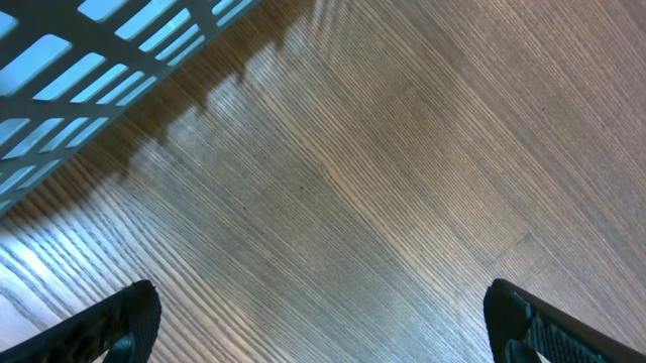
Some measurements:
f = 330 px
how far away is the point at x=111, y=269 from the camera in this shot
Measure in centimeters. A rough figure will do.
24 cm, roughly.
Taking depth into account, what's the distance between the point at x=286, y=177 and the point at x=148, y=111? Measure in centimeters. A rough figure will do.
They're about 11 cm apart.
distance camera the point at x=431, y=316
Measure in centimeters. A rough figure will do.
Maybe 28 cm.
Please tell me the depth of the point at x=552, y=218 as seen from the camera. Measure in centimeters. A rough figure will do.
I'd say 28 cm.
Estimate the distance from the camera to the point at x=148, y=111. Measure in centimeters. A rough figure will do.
Looks like 24 cm.
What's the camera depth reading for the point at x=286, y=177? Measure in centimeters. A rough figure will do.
Roughly 25 cm.
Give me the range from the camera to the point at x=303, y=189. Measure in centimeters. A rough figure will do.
Close to 25 cm.
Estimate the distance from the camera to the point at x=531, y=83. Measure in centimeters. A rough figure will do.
Maybe 27 cm.
